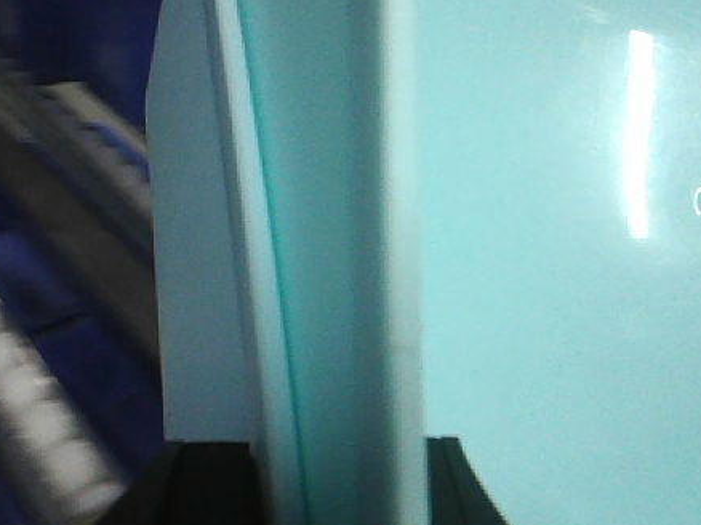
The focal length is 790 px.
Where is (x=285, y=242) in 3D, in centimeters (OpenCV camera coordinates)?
(-0.9, -0.3, 10.7)

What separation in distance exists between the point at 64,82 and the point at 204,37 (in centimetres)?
60.9

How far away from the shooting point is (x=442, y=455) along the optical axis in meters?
0.097

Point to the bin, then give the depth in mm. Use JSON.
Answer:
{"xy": [572, 229], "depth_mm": 217}

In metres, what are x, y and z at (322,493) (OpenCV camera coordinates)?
(-0.003, 0.027, 0.093)

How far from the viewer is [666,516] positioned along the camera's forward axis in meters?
0.233

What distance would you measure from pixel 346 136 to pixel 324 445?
1.44 inches

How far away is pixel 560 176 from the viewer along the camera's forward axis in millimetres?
215

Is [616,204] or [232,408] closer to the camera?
[232,408]

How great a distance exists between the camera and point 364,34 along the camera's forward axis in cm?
8.9

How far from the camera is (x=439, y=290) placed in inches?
7.57

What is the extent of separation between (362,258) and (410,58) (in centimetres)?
2.3

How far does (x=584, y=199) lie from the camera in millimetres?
220

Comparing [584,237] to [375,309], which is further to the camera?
[584,237]

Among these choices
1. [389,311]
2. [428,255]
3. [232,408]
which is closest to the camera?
[389,311]

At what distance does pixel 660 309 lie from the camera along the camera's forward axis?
0.236 meters

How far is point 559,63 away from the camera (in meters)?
0.217
